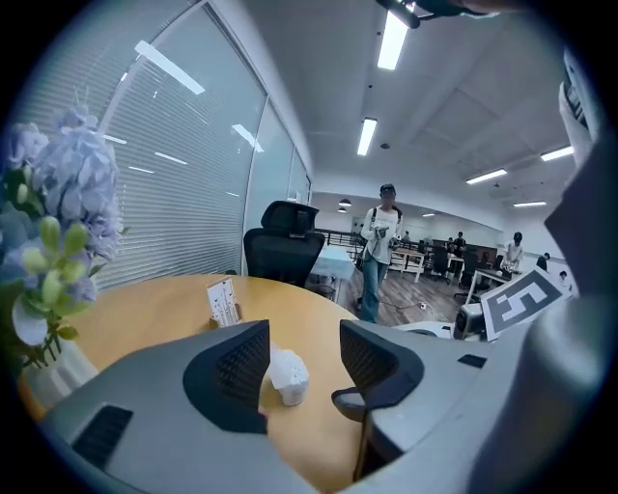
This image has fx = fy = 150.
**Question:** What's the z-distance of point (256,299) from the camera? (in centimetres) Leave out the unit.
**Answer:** 53

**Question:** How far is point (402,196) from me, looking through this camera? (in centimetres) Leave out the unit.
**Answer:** 373

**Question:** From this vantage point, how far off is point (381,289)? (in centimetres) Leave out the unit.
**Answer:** 276

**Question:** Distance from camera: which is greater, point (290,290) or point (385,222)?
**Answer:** point (385,222)

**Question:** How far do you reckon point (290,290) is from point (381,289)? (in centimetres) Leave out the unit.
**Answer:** 272

